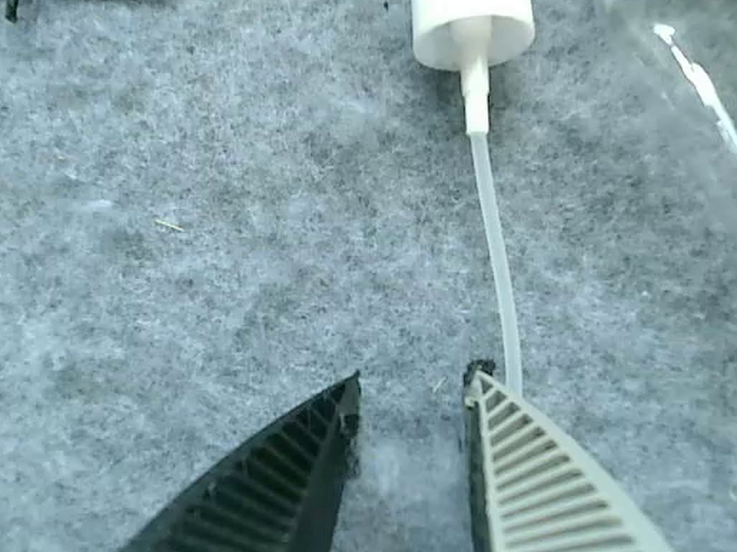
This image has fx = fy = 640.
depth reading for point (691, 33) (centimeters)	12.8
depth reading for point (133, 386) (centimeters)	13.8
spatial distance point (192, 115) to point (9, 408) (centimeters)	7.6
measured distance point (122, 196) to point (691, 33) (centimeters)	12.2
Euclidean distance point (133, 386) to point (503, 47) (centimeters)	10.2
